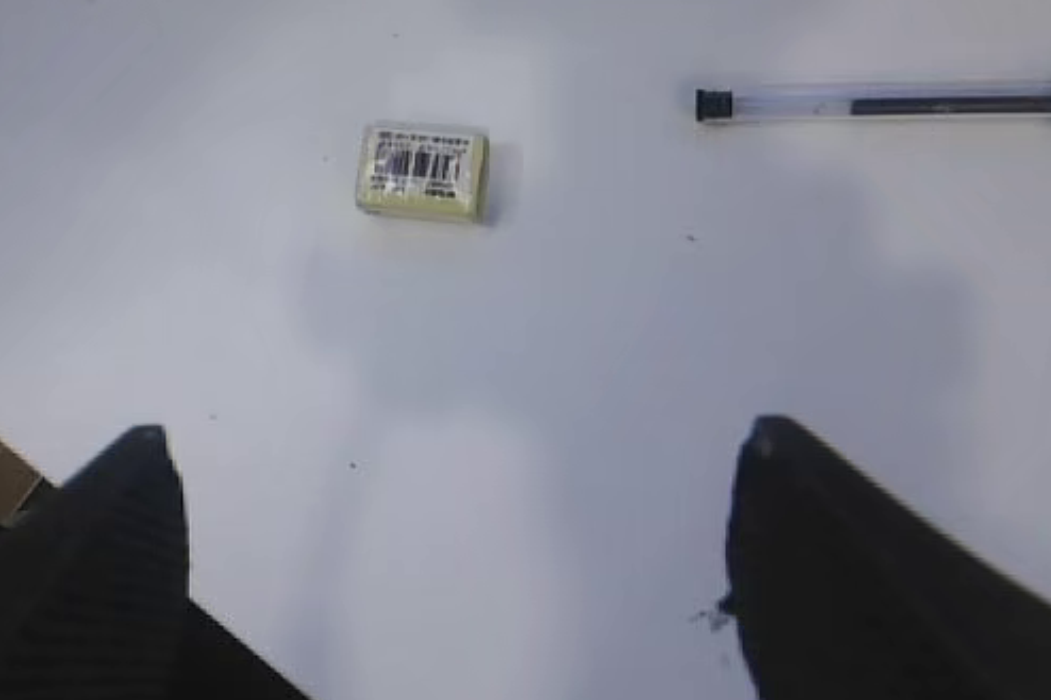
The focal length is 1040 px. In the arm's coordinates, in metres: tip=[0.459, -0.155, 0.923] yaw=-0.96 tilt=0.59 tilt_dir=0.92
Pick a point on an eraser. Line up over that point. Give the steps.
Eraser: pixel (424, 173)
Spot straight below the gripper: (553, 403)
Offset right in the picture ≈ -0.030 m
Offset up in the picture ≈ 0.058 m
Picture right, in the arm's axes = (cos(yaw), sin(yaw)) = (cos(-0.96), sin(-0.96)) = (0.574, -0.819)
Picture up, in the arm's axes = (-sin(yaw), cos(yaw)) = (0.819, 0.574)
Move = offset right × picture right + offset up × picture up = -0.030 × (0.574, -0.819) + 0.058 × (0.819, 0.574) = (0.030, 0.058) m
New position = tip + move = (0.459, -0.155) + (0.030, 0.058) = (0.489, -0.097) m
Length of the move = √(0.030² + 0.058²) = 0.065 m
Lined up to begin with (within 0.02 m)? 0.065 ≥ 0.02, so no
